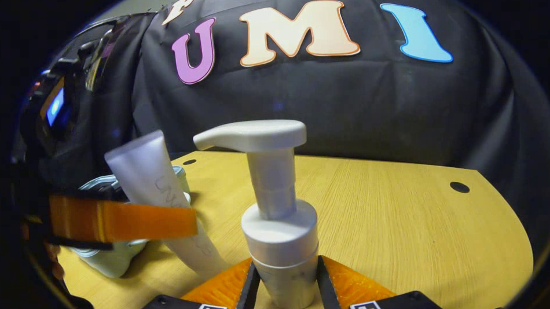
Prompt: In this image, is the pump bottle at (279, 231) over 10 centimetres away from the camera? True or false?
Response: false

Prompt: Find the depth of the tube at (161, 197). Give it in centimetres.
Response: 13.0 centimetres

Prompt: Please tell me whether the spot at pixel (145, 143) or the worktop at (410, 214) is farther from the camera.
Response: the worktop at (410, 214)

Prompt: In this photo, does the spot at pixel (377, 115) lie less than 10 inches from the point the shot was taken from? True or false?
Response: false

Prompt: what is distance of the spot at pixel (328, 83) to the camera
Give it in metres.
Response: 0.482 metres

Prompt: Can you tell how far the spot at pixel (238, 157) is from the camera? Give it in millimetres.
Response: 668 millimetres

